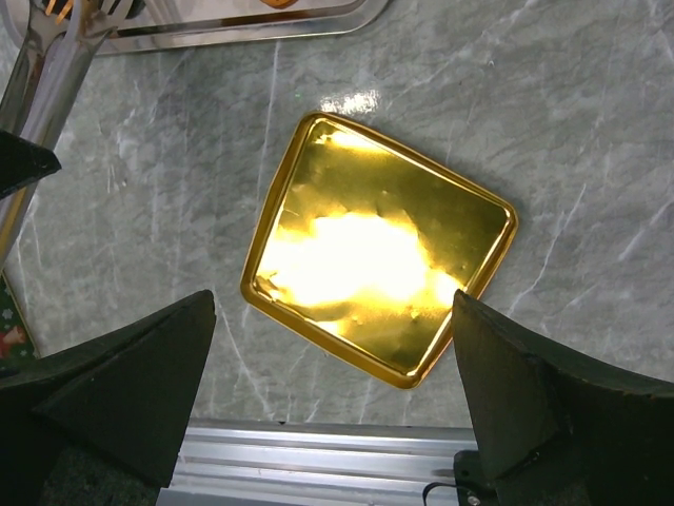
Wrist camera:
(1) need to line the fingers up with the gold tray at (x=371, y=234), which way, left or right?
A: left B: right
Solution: B: right
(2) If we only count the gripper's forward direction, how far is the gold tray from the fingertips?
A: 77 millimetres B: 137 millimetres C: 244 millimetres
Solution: B: 137 millimetres
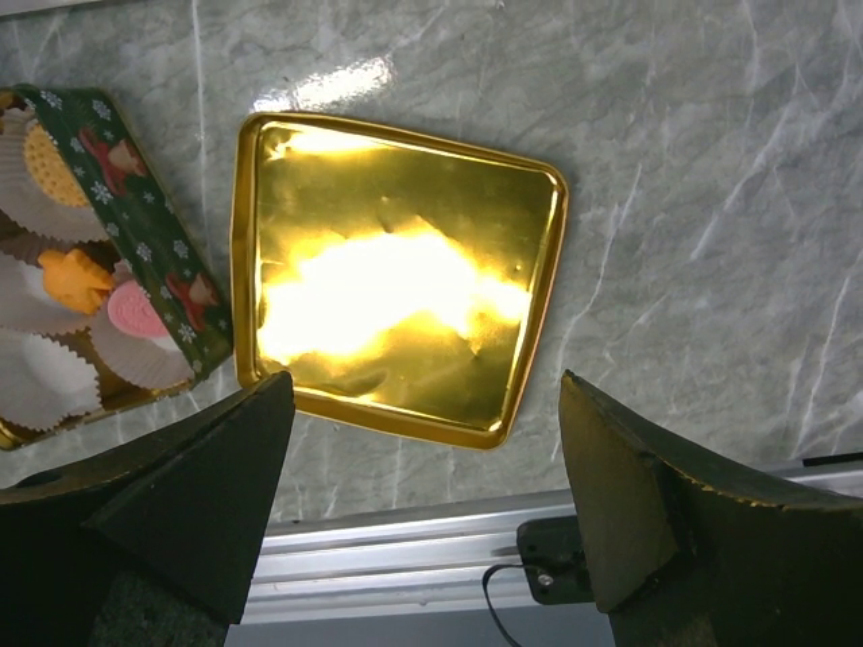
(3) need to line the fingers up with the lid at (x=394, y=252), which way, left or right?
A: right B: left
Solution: B: left
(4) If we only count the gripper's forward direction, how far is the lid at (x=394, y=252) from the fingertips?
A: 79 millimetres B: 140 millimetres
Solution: B: 140 millimetres
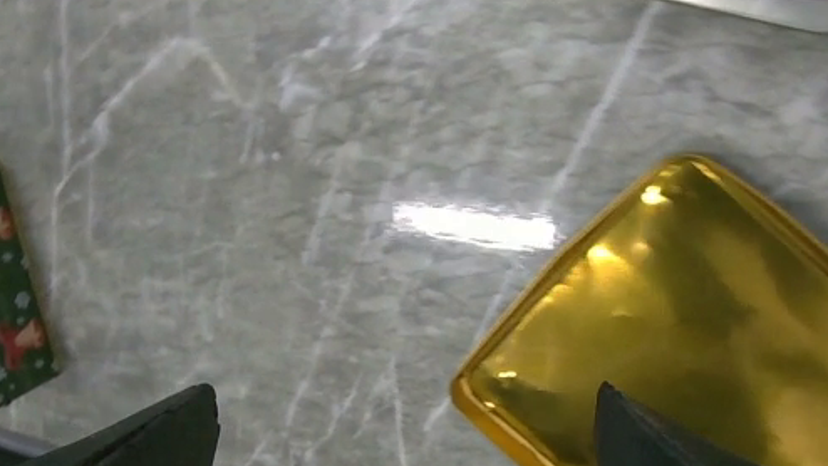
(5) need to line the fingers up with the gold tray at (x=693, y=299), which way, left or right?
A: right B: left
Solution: A: right
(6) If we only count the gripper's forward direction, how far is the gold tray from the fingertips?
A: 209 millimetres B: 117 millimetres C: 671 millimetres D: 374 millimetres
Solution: B: 117 millimetres
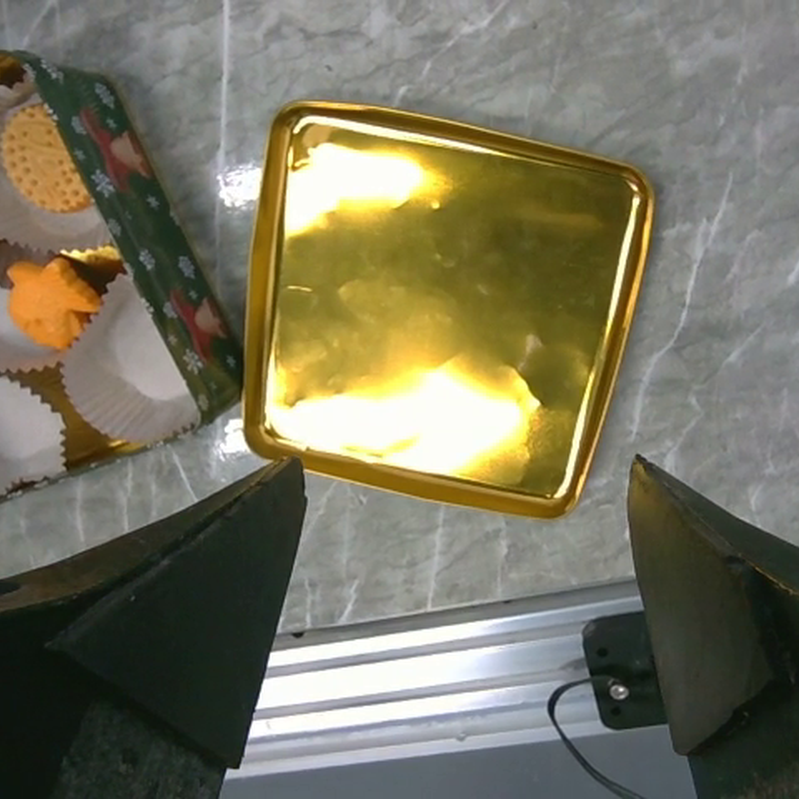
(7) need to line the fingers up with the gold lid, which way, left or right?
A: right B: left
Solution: B: left
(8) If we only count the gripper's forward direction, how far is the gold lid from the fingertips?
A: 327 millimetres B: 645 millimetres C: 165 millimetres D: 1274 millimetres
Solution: C: 165 millimetres
